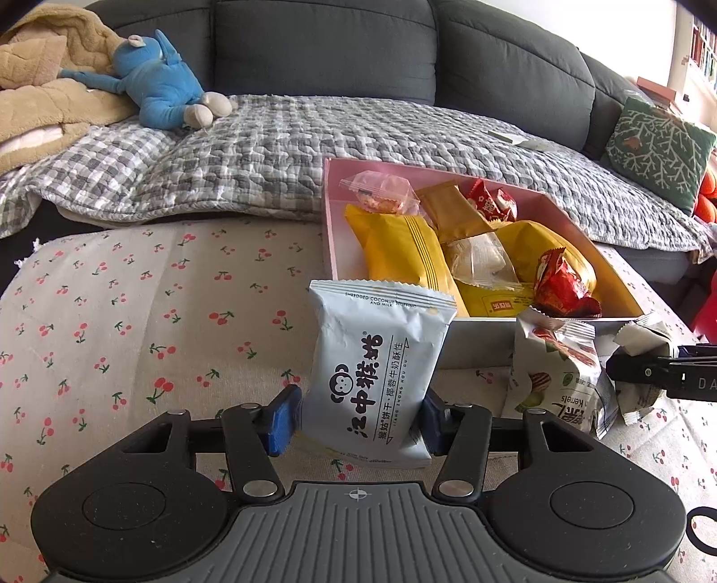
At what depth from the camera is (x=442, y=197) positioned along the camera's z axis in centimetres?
24.8

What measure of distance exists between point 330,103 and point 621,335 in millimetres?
631

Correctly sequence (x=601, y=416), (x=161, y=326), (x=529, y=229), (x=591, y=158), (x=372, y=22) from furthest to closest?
(x=591, y=158), (x=372, y=22), (x=529, y=229), (x=161, y=326), (x=601, y=416)

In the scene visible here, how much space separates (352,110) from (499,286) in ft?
1.607

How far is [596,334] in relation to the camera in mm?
190

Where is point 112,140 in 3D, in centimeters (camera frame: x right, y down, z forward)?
(-33.4, -22.9, 31.6)

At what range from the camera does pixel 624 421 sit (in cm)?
16.9

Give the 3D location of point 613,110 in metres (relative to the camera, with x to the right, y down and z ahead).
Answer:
(0.906, -0.713, 0.771)

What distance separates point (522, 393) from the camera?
6.42 inches

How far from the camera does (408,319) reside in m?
0.124

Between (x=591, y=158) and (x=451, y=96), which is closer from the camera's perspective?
(x=451, y=96)

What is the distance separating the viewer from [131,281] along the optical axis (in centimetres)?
21.9

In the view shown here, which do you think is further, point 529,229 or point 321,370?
point 529,229

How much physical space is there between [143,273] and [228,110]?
0.379 m

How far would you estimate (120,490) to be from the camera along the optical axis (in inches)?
1.94

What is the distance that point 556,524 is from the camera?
0.145 ft

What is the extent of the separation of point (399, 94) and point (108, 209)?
0.682 metres

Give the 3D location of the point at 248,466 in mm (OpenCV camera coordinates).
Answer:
(-25, 35, 67)

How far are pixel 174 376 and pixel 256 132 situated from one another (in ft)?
0.991

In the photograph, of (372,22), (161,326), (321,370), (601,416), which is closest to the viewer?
(321,370)

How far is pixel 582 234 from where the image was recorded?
27.0 centimetres

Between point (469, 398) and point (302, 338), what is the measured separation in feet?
0.350
